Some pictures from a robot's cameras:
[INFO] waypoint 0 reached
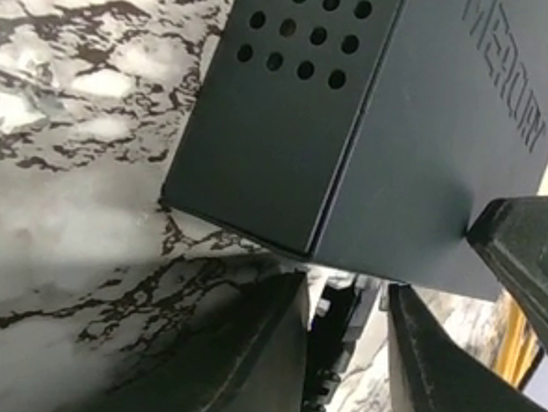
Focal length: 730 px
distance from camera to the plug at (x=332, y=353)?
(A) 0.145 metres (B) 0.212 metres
A
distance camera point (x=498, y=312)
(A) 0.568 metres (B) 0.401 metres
B
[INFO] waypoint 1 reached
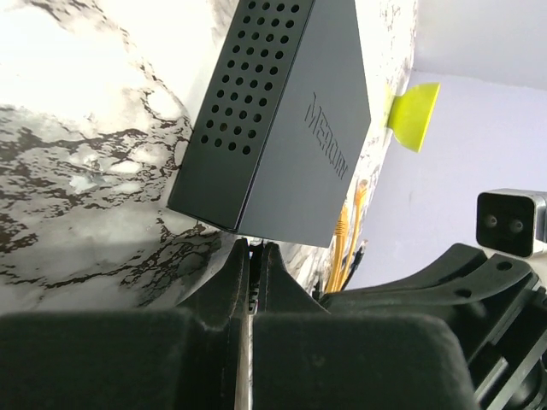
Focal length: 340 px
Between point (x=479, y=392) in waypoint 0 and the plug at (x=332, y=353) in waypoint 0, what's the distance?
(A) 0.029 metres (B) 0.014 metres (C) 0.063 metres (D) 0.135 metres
C
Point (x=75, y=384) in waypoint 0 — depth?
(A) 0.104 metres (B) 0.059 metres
A
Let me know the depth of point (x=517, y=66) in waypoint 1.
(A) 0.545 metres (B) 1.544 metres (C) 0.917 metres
A
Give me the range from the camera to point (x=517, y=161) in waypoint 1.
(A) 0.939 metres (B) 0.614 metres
B
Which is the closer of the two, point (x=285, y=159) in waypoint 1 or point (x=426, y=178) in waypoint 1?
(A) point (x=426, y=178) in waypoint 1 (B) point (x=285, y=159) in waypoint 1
B
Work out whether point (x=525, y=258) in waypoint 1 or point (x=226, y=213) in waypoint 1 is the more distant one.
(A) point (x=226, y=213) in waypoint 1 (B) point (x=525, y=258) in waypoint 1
B
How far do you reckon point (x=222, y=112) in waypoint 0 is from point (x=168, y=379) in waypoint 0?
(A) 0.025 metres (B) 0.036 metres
B
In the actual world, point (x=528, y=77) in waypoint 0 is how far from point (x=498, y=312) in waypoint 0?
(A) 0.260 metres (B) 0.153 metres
A
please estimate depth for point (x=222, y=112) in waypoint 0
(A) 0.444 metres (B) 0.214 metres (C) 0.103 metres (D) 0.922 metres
C
